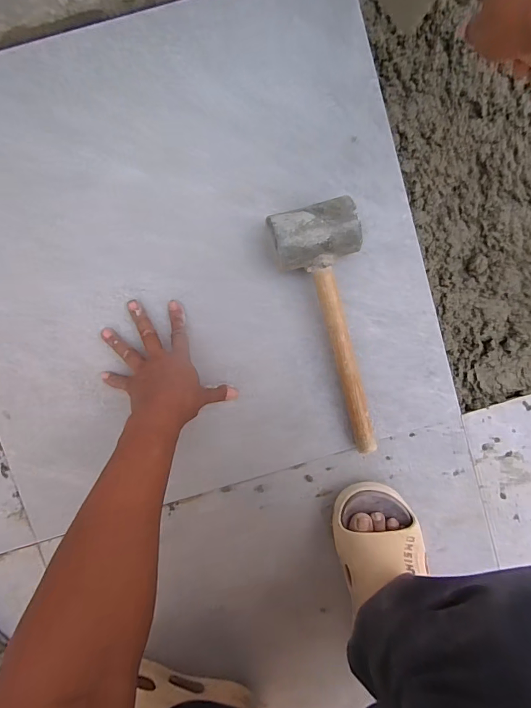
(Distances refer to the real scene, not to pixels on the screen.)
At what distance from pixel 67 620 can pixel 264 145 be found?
1.681 ft

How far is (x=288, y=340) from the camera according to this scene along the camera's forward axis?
50.2cm

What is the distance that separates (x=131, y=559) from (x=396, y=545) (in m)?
0.339

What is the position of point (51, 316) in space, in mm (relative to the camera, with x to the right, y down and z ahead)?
(-274, -49, 494)

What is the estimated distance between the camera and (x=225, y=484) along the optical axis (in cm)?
51.6

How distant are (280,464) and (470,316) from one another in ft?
1.062

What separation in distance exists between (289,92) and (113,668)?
590mm

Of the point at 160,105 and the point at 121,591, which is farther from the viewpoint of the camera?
the point at 160,105

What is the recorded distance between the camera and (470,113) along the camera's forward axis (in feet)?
1.621

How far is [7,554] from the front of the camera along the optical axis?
0.505 m

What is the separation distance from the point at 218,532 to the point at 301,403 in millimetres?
208

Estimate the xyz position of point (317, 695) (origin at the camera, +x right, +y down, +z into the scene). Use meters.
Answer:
(0.076, 0.496, 0.559)

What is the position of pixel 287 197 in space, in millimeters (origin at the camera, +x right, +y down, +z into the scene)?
(28, -200, 493)

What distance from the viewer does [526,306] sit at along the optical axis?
1.707 ft

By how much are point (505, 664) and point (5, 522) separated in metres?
0.557

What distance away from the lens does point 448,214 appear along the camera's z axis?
0.505 meters

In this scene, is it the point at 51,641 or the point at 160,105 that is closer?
the point at 51,641

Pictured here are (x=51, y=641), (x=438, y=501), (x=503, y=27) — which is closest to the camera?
(x=51, y=641)

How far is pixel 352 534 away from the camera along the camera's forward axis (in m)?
0.487

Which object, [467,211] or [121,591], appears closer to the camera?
[121,591]

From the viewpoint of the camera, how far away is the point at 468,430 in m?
0.528

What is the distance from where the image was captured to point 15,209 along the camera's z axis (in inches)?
19.06

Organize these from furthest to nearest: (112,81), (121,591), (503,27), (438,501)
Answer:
(438,501) → (112,81) → (503,27) → (121,591)
